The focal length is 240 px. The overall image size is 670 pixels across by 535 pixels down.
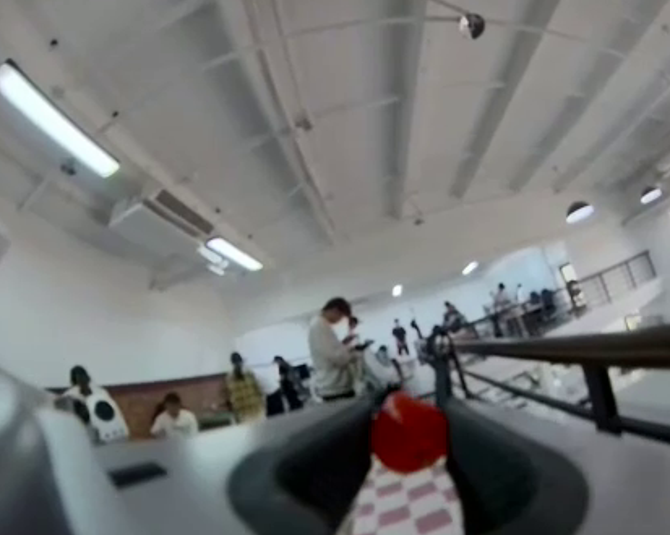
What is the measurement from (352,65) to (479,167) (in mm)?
3208

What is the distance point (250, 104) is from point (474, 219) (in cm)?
504.4

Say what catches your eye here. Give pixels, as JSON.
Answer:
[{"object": "strawberry", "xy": [409, 433]}]

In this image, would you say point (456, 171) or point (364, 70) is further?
point (456, 171)

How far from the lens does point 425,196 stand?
528.5 centimetres

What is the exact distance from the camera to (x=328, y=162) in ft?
11.973

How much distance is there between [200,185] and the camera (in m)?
3.318

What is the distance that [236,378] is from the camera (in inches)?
152.88

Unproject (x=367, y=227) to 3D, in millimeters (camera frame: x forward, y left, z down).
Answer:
(5660, -732, -935)

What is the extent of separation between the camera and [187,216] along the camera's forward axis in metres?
2.779

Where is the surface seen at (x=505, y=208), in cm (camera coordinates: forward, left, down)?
(497.9, -410.4, -157.3)

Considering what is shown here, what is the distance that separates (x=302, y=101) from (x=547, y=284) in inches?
277.52

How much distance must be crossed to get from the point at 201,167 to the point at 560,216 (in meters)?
7.585

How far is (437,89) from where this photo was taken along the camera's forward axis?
9.009 feet

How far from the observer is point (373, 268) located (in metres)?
5.415

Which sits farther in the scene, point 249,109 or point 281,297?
point 281,297

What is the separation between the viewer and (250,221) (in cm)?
437.9

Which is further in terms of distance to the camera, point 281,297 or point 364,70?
point 281,297
